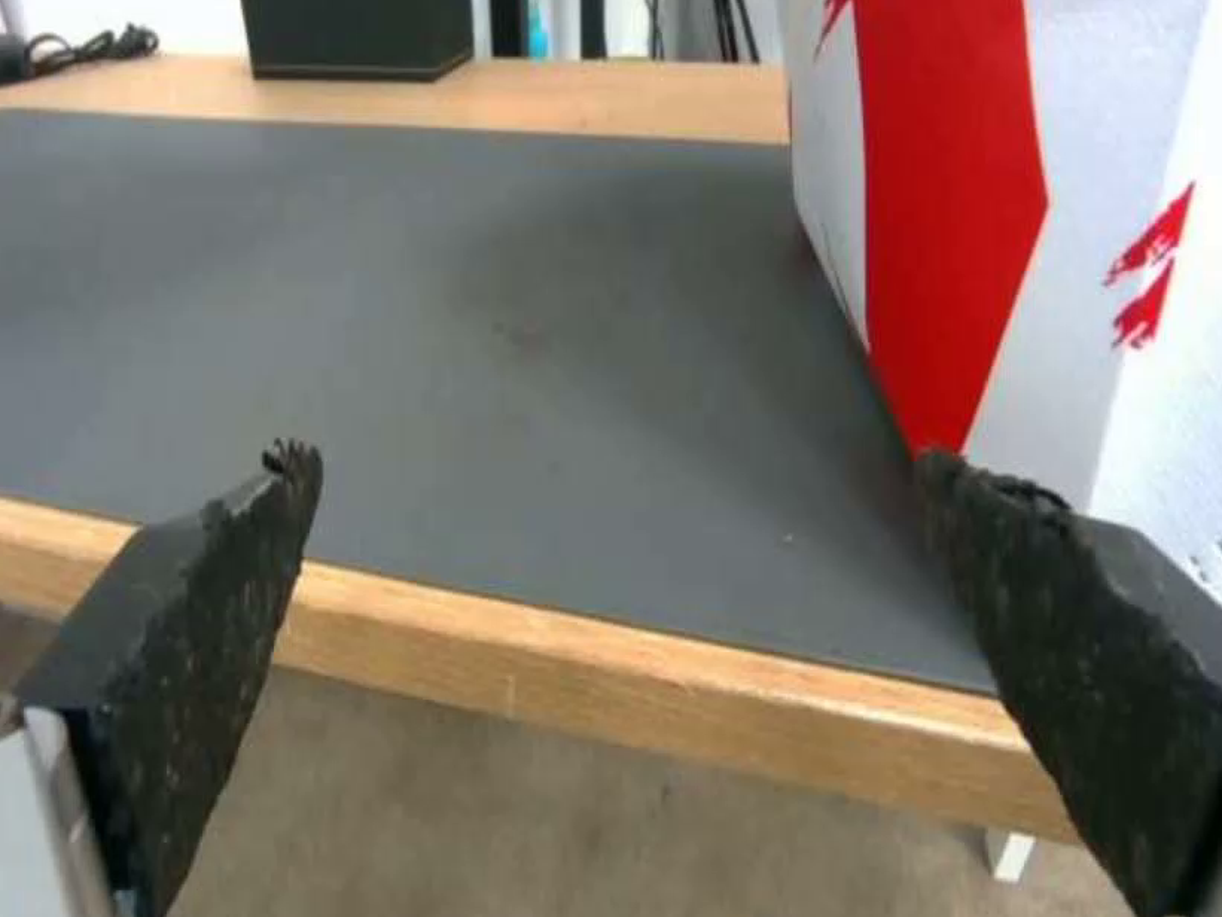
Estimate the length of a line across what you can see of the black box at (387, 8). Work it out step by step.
Physical span ~ 22.5 cm
Edges: (243, 8), (471, 8)
Span in pixels = 471 - 243 = 228 px
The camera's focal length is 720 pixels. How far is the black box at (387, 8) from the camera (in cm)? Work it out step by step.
Distance = focal length * physical span / span in pixels = 720 * 22.5 / 228 = 71.1 cm
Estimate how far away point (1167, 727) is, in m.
0.078
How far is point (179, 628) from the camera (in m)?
0.086
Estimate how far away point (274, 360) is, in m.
0.310
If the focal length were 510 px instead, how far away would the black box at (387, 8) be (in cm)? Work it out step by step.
Distance = focal length * physical span / span in pixels = 510 * 22.5 / 228 = 50.3 cm
